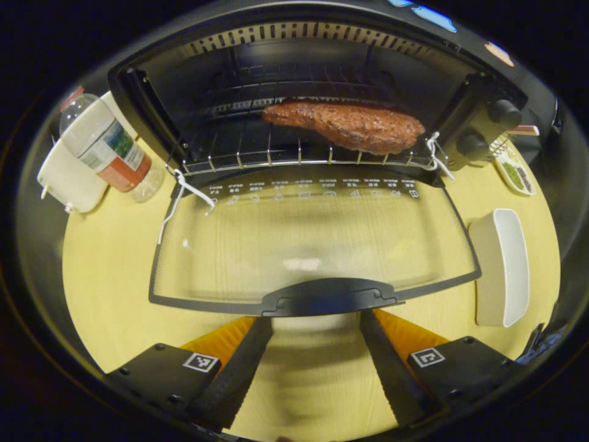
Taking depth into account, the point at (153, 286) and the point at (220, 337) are 11.2 centimeters apart.
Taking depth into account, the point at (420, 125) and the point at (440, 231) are 12.4 centimeters apart.
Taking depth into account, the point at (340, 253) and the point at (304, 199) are 6.7 centimeters apart.
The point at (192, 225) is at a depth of 18.0 centimeters.
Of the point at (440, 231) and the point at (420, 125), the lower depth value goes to the point at (420, 125).
